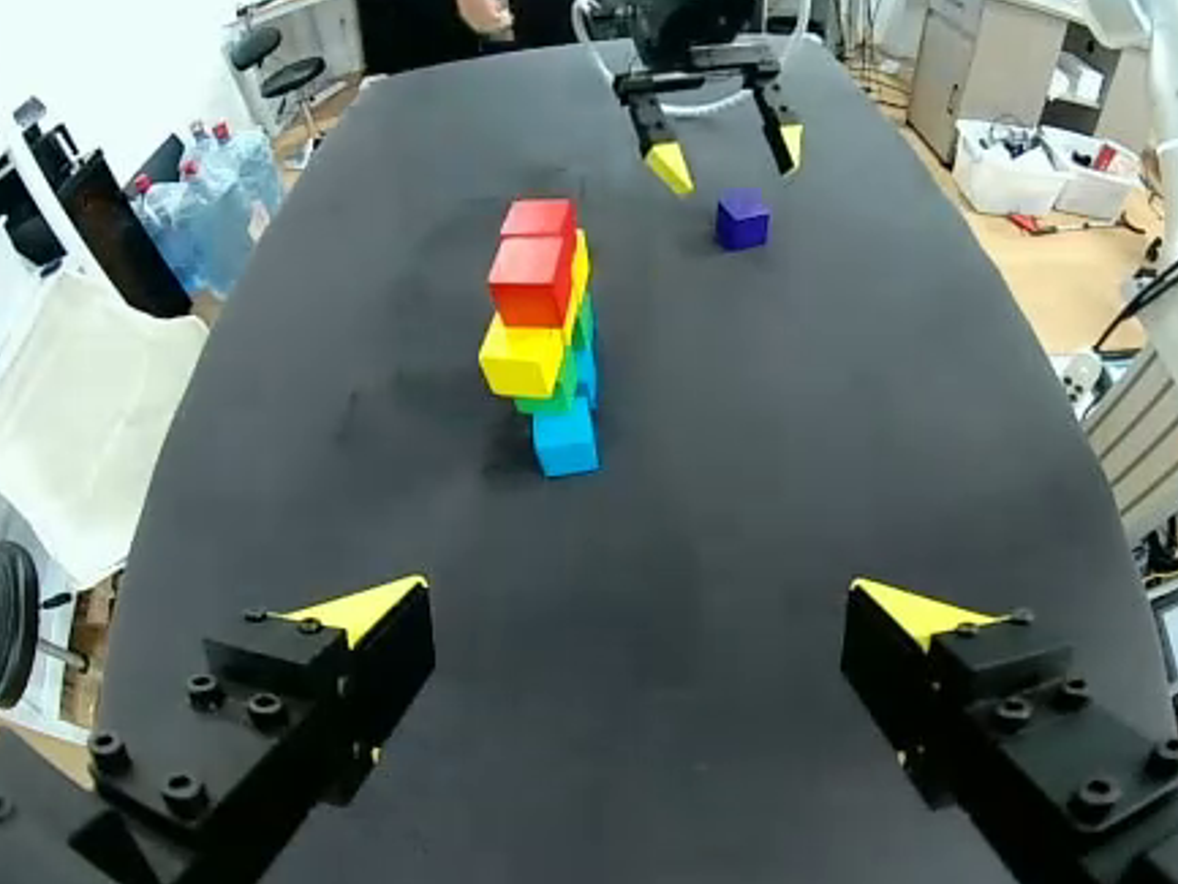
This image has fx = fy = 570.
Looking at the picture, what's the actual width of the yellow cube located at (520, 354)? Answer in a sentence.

Measured across, the yellow cube located at (520, 354) comes to 0.038 m.

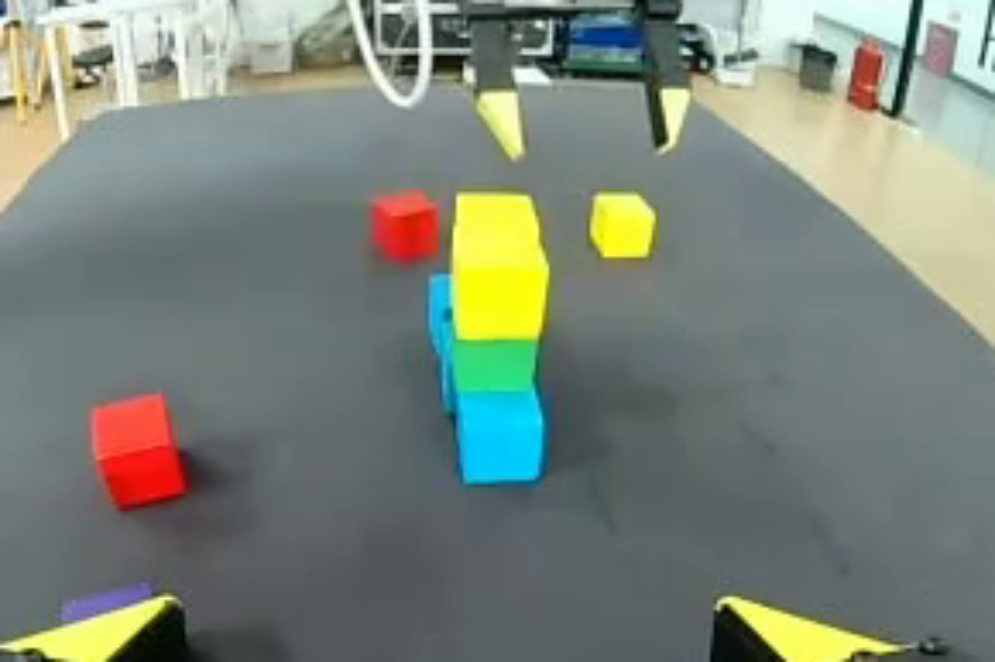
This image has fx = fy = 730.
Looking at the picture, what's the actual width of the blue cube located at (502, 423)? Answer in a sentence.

Measured across, the blue cube located at (502, 423) comes to 0.032 m.

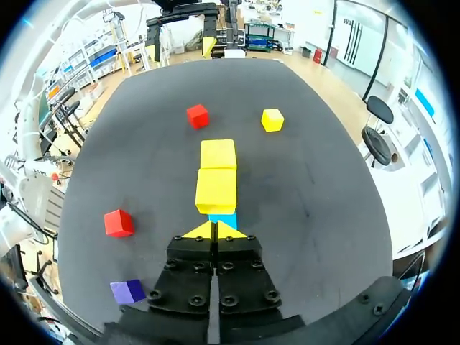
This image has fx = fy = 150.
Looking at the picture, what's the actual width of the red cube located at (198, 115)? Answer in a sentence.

Measured across, the red cube located at (198, 115) comes to 0.036 m.

